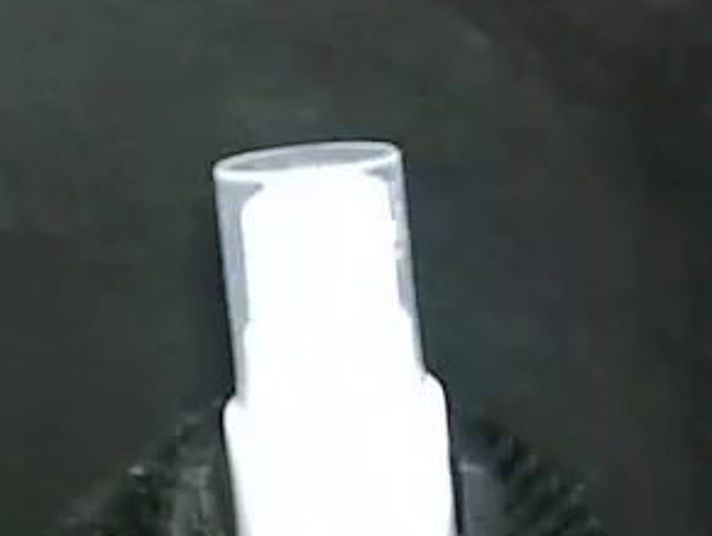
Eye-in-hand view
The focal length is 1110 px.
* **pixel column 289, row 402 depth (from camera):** 4 in
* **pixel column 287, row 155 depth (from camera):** 5 in
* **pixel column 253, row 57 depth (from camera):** 5 in
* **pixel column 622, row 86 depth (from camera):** 5 in
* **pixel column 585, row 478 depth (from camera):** 5 in
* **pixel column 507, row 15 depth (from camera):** 4 in
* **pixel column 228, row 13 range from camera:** 5 in
